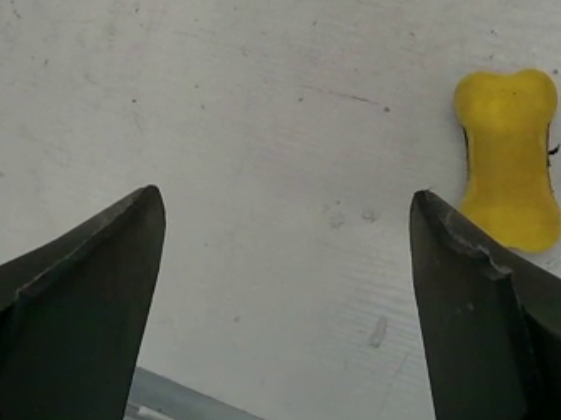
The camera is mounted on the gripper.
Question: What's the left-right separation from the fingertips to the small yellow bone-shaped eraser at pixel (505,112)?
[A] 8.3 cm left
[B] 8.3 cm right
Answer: [B] 8.3 cm right

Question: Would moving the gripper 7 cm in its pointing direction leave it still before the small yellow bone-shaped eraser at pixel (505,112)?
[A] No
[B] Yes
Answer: [B] Yes

